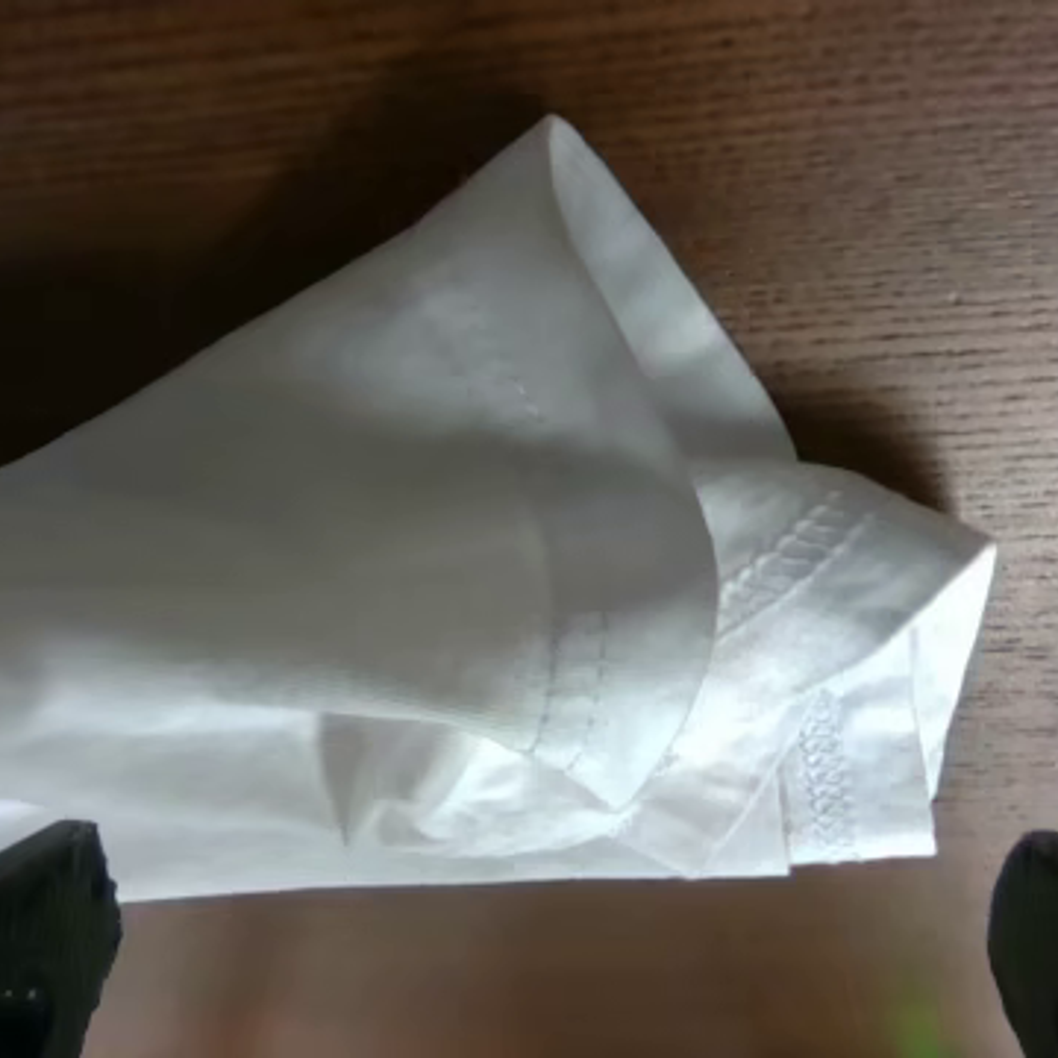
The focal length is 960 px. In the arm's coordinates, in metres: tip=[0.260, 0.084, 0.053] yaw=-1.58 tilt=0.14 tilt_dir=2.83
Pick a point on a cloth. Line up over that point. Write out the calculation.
Cloth: at (427, 612)
Where the gripper would land: (565, 637)
Error right in the picture ≈ -0.018 m
Error up in the picture ≈ 0.002 m
Picture right, in the arm's axes = (cos(yaw), sin(yaw)) = (cos(-1.58), sin(-1.58)) = (-0.009, -1.000)
Picture up, in the arm's axes = (-sin(yaw), cos(yaw)) = (1.000, -0.009)
Move = error right × picture right + error up × picture up = -0.018 × (-0.009, -1.000) + 0.002 × (1.000, -0.009) = (0.002, 0.018) m
Goal = tip + move = (0.260, 0.084) + (0.002, 0.018) = (0.262, 0.102) m
Distance to move = √(0.002² + 0.018²) = 0.018 m
Lined up already (within 0.02 m)? 0.018 < 0.02, so yes
